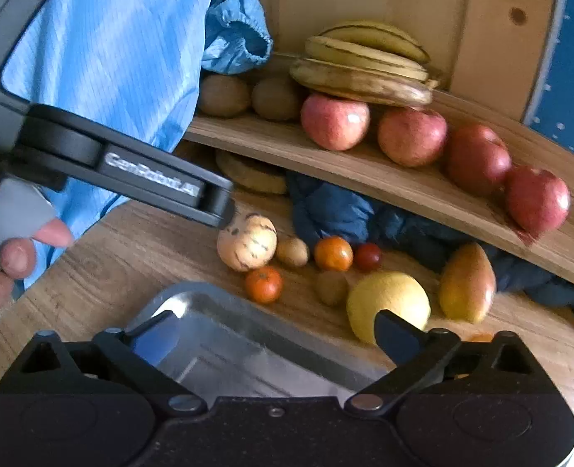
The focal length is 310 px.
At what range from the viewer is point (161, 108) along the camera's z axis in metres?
0.272

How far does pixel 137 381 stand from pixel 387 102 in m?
0.263

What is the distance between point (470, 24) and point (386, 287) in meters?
0.272

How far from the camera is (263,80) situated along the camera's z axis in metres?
0.313

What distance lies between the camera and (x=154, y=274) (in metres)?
0.264

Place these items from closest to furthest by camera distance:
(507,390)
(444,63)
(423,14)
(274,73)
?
(507,390) → (423,14) → (444,63) → (274,73)

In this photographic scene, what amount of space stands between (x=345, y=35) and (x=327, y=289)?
0.246 m

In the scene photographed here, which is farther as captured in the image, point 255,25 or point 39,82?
point 255,25

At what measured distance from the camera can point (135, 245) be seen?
0.285 meters

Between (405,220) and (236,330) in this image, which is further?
(405,220)

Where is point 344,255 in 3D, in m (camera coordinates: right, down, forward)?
(0.049, 0.019, 0.262)

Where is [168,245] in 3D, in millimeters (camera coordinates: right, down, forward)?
(-116, 12, 288)

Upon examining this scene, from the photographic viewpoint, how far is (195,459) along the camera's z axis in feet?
0.128

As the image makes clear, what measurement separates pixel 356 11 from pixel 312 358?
1.124 ft

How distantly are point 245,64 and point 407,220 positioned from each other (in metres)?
0.233

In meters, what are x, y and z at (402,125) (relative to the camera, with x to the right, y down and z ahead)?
(0.103, -0.097, 0.253)

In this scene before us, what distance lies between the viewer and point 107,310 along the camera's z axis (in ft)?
0.758

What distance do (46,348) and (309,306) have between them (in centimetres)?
20.9

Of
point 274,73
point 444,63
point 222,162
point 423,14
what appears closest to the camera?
point 423,14

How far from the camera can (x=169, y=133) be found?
316 mm

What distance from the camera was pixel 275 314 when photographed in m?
0.245

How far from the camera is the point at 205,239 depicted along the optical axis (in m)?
0.298

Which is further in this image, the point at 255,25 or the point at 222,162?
the point at 222,162
